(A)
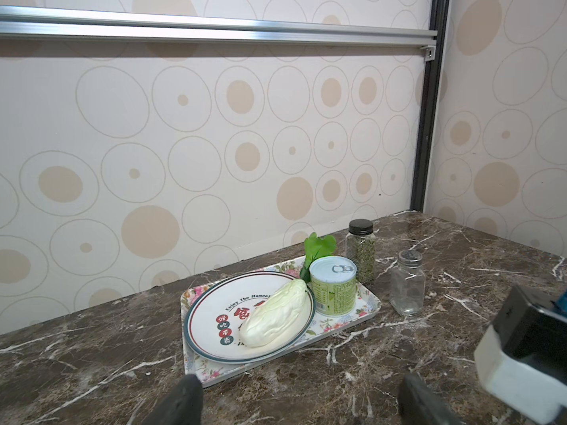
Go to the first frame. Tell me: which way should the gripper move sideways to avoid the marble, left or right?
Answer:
right
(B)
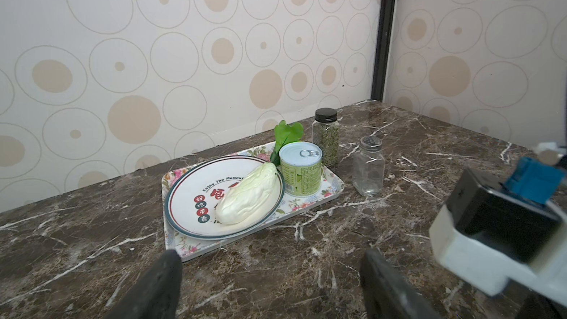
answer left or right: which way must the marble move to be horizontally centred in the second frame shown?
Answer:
right
